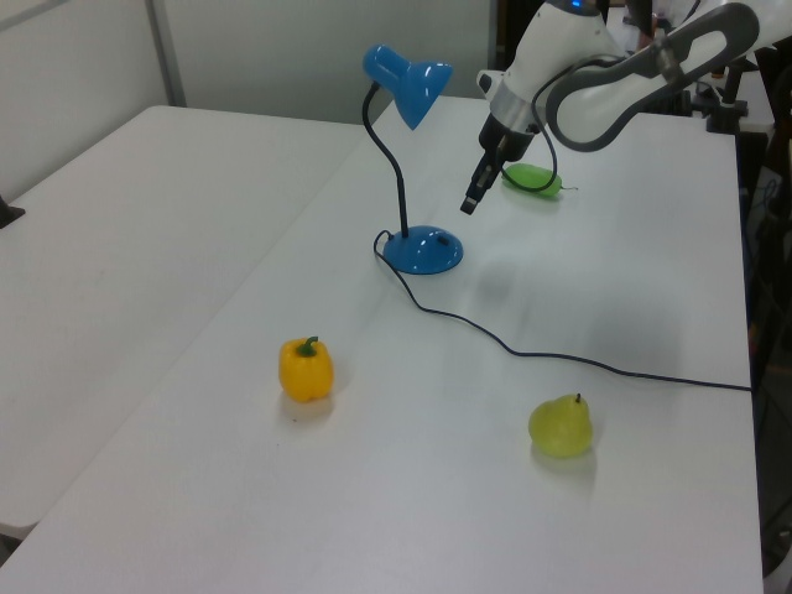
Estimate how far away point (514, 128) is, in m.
1.08
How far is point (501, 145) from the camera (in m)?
1.10
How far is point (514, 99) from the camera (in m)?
1.05
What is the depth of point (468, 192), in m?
1.17
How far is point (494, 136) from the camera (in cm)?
110.4
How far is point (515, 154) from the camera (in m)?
1.12
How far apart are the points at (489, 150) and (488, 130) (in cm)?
2.9
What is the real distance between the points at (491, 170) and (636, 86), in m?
0.28
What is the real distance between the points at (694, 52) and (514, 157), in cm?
31.2
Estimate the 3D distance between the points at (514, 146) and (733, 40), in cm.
33.3
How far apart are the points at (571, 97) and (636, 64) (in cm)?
8.4
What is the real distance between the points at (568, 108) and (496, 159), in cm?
19.5
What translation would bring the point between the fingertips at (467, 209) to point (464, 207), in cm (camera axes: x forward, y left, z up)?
-1.7, 0.6, 0.2
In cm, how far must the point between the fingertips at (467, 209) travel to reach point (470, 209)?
1.9
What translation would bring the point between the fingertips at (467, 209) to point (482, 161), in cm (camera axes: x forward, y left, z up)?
-8.1, -1.5, 6.4
